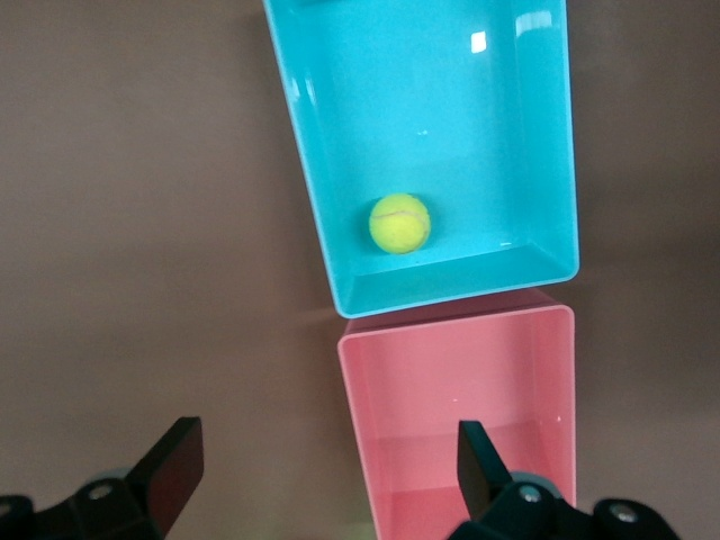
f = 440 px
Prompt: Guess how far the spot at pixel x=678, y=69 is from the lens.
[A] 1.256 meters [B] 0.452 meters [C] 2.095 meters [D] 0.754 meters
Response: B

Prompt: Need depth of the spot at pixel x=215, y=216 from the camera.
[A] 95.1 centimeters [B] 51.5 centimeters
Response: B

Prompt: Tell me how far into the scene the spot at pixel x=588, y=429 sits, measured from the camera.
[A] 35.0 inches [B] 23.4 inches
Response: B

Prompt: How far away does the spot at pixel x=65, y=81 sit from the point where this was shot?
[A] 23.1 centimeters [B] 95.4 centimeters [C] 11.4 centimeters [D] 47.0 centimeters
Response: D

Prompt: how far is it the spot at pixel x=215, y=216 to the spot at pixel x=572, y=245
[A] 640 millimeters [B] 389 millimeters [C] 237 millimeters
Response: B

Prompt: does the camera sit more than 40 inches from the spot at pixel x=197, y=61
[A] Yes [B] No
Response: B

